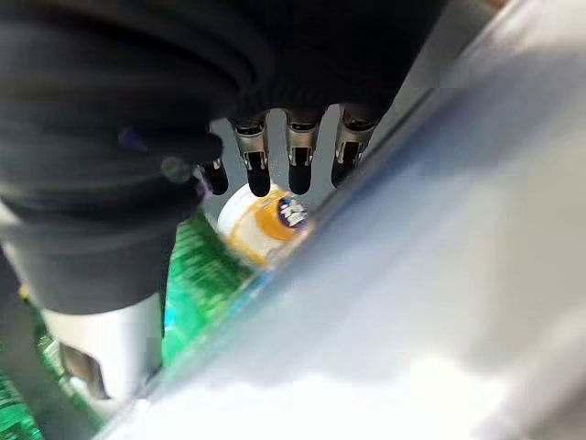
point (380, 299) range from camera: 10 cm
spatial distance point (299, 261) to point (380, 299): 3 cm
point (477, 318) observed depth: 8 cm
